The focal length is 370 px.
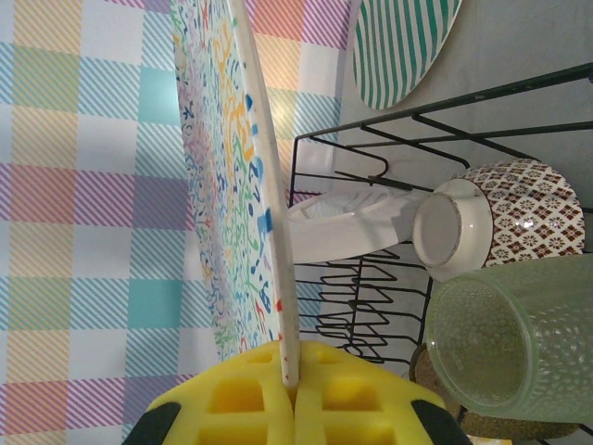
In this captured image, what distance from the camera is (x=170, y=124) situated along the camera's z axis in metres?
0.60

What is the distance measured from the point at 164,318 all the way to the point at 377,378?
0.63m

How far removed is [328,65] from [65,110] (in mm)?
447

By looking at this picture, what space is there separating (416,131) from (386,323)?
9.25 inches

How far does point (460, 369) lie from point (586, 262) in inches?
2.78

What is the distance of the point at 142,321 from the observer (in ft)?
2.06

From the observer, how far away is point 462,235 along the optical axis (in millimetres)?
228

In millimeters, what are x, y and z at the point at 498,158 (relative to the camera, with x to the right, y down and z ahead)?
(179, -56, 310)

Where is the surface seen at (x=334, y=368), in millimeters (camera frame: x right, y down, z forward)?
(9, 30, 74)

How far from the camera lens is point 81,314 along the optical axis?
600 mm

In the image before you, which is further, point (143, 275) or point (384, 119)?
point (143, 275)

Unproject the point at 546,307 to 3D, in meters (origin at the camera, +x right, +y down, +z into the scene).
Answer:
(0.092, 0.030, 0.130)

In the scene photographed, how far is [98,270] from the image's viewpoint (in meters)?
0.60

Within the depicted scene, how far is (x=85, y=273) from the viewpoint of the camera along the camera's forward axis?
59.5 cm

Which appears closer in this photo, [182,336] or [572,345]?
[572,345]

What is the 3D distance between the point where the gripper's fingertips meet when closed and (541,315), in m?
0.10

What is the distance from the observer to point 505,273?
14.6 centimetres

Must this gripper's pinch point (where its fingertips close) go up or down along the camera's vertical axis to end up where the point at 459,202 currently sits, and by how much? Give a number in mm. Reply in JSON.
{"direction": "up", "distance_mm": 49}

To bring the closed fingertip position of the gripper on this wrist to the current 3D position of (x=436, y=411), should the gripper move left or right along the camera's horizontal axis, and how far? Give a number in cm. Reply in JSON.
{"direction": "right", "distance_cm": 2.3}

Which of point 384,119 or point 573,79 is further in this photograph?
point 384,119

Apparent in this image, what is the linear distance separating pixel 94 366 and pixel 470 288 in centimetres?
65.5

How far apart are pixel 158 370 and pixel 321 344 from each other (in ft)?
2.13

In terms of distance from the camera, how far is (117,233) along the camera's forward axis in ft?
1.97

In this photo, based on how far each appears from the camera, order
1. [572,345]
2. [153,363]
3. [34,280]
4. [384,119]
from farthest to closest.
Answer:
[153,363], [34,280], [384,119], [572,345]

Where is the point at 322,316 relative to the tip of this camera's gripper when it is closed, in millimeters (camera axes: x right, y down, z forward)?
(55, 130, 555)

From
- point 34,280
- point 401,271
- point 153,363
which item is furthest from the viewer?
point 153,363

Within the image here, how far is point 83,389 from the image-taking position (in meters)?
0.61
